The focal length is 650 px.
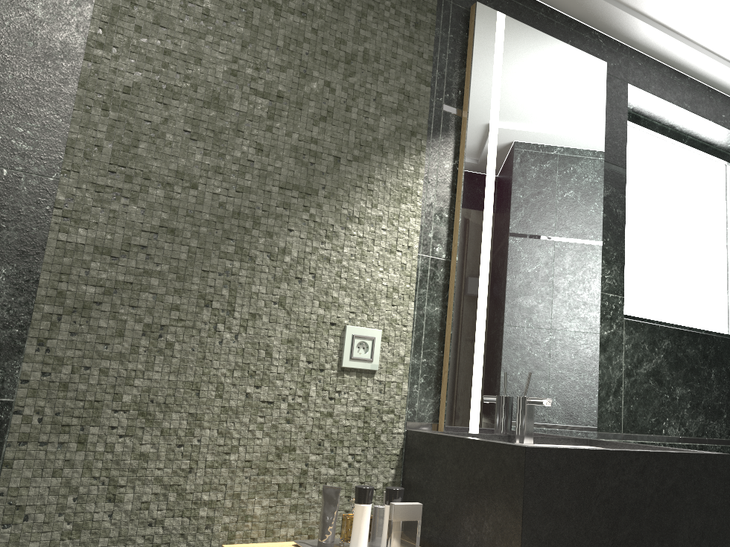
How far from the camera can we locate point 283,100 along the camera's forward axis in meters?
2.08

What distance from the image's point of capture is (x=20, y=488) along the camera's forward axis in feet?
5.49

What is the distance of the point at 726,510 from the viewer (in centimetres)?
181

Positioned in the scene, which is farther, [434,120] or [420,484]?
[434,120]

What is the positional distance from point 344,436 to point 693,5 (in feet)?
7.19

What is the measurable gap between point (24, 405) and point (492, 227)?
4.82 ft

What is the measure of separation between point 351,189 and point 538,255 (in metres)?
0.75

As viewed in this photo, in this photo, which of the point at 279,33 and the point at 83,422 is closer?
the point at 83,422

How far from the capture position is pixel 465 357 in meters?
2.17

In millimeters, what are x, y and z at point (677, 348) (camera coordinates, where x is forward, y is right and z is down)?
(2684, 1360, 332)

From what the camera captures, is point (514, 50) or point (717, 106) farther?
point (717, 106)

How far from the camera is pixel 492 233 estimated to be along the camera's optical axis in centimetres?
229

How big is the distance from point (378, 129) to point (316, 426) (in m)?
0.98

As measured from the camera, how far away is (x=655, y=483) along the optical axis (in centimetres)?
171

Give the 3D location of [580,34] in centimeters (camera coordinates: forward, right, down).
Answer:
(268, 92, -103)

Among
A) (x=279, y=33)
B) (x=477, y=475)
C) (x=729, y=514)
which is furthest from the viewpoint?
(x=279, y=33)

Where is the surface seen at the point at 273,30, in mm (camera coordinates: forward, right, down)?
(2093, -281, -758)

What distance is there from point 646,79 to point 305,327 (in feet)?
6.51

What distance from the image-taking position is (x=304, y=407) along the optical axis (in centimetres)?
197

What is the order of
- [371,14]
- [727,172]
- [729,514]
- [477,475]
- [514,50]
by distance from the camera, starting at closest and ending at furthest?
[477,475]
[729,514]
[371,14]
[514,50]
[727,172]

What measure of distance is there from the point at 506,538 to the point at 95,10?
1748mm

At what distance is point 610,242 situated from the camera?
260cm

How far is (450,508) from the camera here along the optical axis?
5.89ft
